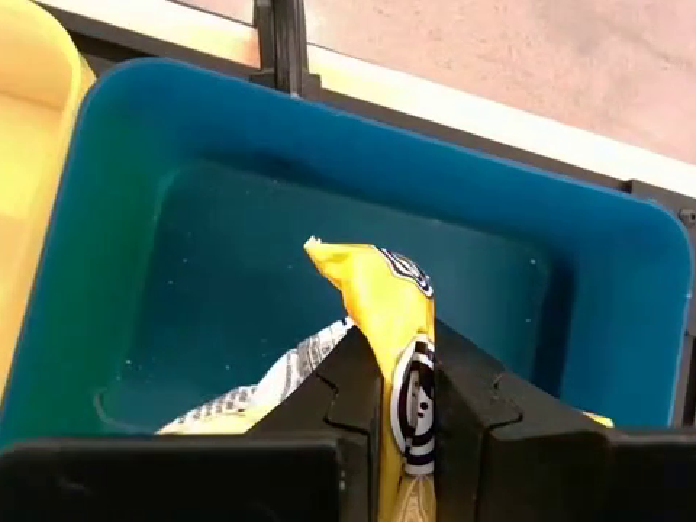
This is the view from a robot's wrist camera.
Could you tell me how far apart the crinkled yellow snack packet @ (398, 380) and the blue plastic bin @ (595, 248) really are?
138 millimeters
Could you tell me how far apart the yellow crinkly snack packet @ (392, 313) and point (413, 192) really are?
99 millimeters
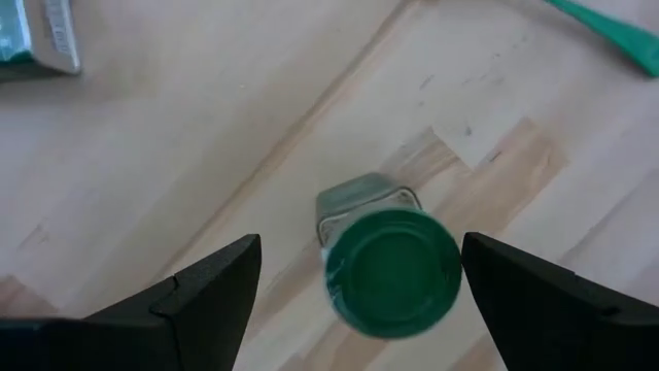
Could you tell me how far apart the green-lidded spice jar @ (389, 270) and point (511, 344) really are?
37 millimeters
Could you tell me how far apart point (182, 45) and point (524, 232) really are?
241 millimeters
